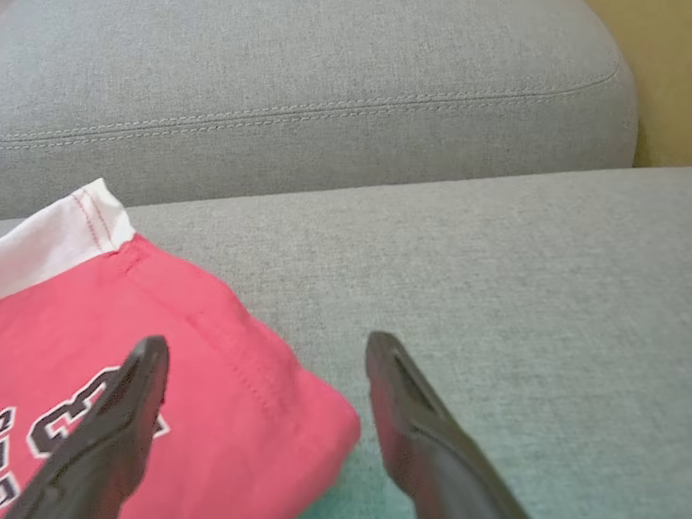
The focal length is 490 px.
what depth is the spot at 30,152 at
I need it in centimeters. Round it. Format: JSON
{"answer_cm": 33}
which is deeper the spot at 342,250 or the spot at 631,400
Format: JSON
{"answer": "spot at 342,250"}
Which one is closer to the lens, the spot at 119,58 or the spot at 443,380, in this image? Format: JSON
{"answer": "spot at 443,380"}
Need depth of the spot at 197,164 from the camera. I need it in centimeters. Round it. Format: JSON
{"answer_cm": 35}
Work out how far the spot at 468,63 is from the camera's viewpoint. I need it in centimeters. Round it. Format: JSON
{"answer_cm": 37}
